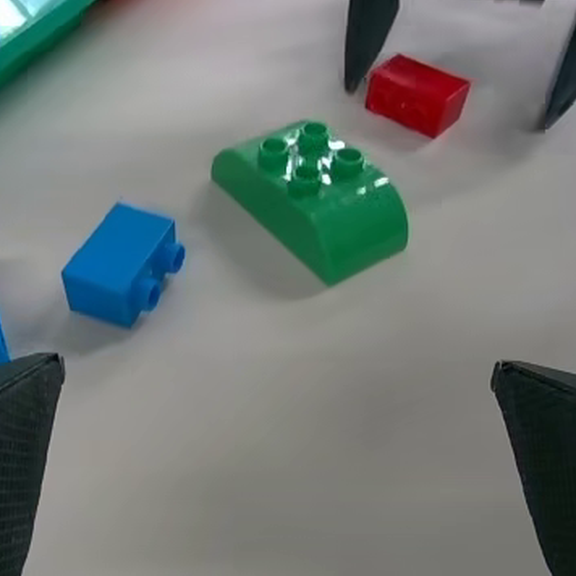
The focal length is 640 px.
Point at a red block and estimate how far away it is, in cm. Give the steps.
Pixel: (423, 97)
Edge pixels: (371, 79), (460, 113)
Apparent size = sqrt((460 - 371)^2 + (113 - 79)^2) = 95 px
Real size ≈ 3.6 cm
Depth = focal length * real size / apparent size = 640 * 3.6 / 95 = 24.3 cm
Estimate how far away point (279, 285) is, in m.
0.187
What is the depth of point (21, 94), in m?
0.250
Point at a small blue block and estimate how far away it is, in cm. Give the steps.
Pixel: (114, 279)
Edge pixels: (91, 316), (156, 214)
Apparent size = sqrt((156 - 91)^2 + (316 - 214)^2) = 121 px
Real size ≈ 3.5 cm
Depth = focal length * real size / apparent size = 640 * 3.5 / 121 = 18.5 cm
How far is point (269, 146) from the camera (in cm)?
20.3
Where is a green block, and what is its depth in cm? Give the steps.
Pixel: (301, 182)
Edge pixels: (277, 238), (359, 149)
Apparent size = sqrt((359 - 277)^2 + (238 - 149)^2) = 121 px
Real size ≈ 3.7 cm
Depth = focal length * real size / apparent size = 640 * 3.7 / 121 = 19.6 cm
